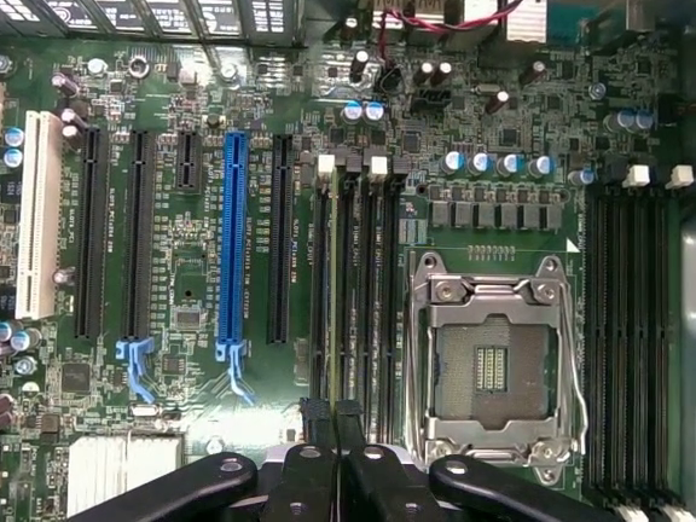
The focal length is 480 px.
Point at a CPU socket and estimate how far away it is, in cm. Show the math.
Position in the image: (492, 364)
Edge pixels: (405, 365), (578, 371)
Span in pixels = sqrt((578 - 405)^2 + (371 - 365)^2) = 173 px
Physical span ≈ 7.7 cm
Depth = focal length * physical span / span in pixels = 480 * 7.7 / 173 = 21.4 cm
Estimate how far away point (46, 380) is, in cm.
20.5
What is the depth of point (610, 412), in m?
0.212
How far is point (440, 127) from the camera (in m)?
0.217
